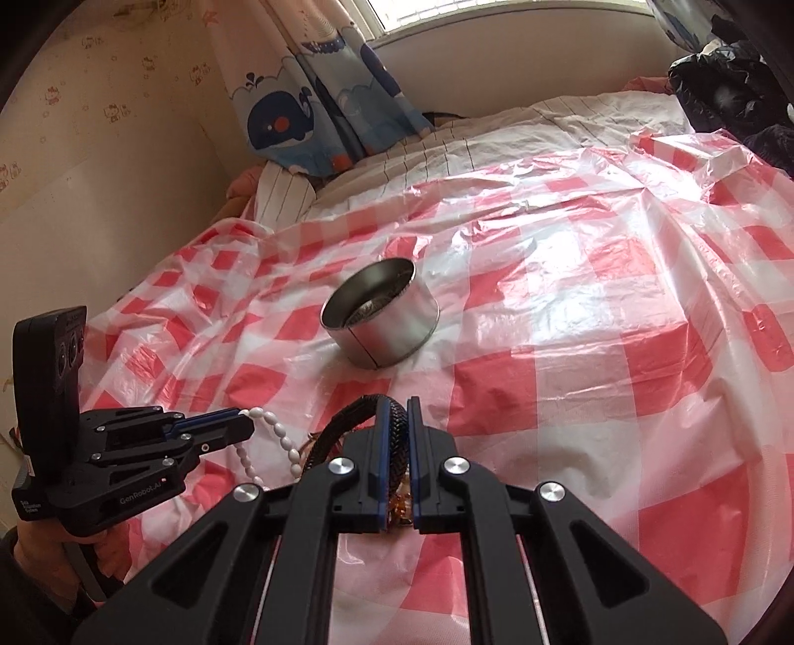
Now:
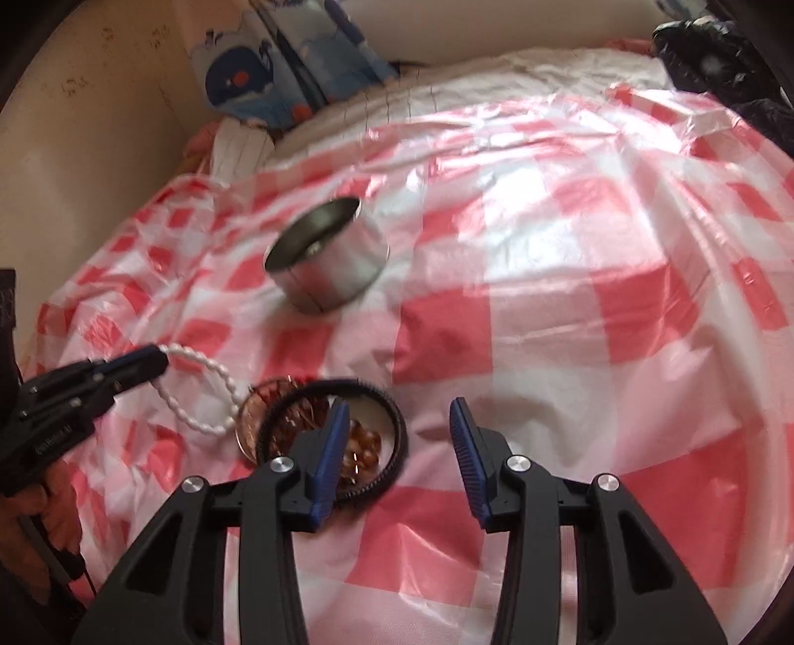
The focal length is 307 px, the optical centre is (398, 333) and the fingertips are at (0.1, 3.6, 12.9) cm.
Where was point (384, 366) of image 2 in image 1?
[440, 421]
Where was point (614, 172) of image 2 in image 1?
[642, 231]
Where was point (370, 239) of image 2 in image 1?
[423, 301]
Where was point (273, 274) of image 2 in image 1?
[331, 330]
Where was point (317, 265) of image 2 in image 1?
[374, 325]
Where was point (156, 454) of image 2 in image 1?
[203, 487]
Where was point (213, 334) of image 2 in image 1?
[267, 381]
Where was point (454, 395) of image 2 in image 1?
[503, 447]
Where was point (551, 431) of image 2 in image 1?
[586, 476]
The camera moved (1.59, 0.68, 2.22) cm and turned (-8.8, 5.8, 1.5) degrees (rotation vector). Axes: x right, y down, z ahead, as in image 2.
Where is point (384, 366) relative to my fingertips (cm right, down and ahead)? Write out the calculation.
In image 1: (440, 421)
Lens distortion: too large to triangulate
Estimated depth: about 16.9 cm
Right of the camera = (x - centre x) * depth / focal length = (384 - 398) * 16.9 / 307 = -0.8 cm
Down from the camera = (y - centre y) * depth / focal length = (366 - 333) * 16.9 / 307 = 1.8 cm
Offset = (right, down, depth) - fingertips = (-0.8, 1.8, 16.9) - (0.1, 3.6, 12.9) = (-0.9, -1.8, 4.0) cm
Between the fingers? no
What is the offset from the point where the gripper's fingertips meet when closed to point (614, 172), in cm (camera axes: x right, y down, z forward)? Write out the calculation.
In image 1: (642, 231)
Lens distortion: too large to triangulate
Estimated depth: about 18.3 cm
Right of the camera: about 18.1 cm
Down from the camera: about -13.5 cm
Offset = (right, down, depth) - fingertips = (18.1, -13.5, 18.3) - (0.1, 3.6, 12.9) = (18.0, -17.1, 5.4) cm
Between the fingers? no
